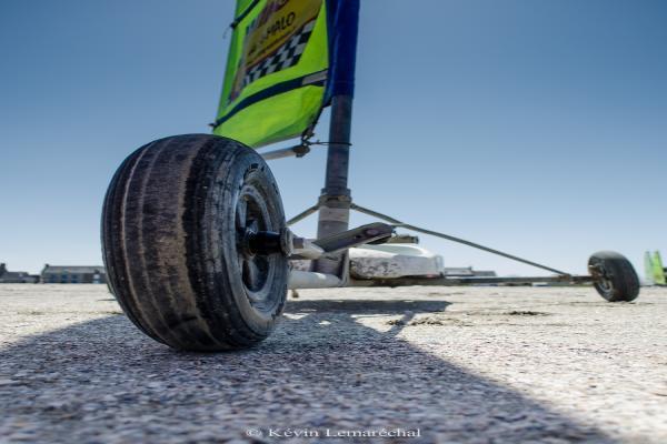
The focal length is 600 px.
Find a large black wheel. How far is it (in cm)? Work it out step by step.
Position in the image: (196, 243)
Edge pixels: (173, 137), (218, 350)
Apparent size = sqrt((218 - 173)**2 + (350 - 137)**2) = 218 px
Physical size ~ 36.7 cm
Distance from the camera = focal length * physical size / apparent size = 600 * 36.7 / 218 = 101.0 cm
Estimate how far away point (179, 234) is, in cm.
99.3
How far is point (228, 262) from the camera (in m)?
1.01
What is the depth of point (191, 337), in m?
1.03
